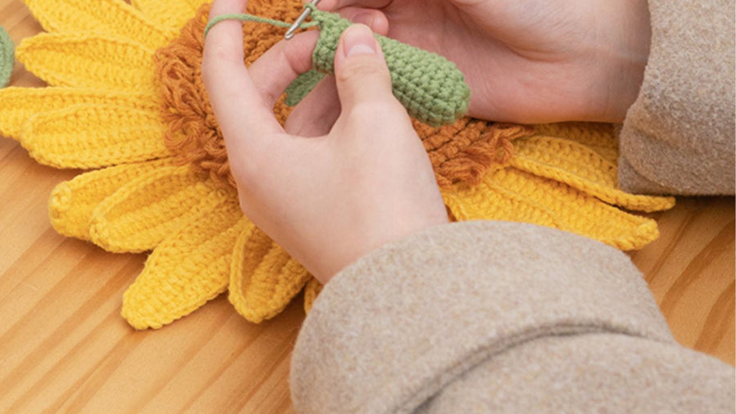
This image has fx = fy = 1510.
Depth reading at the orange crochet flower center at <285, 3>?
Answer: Around 67.2 centimetres
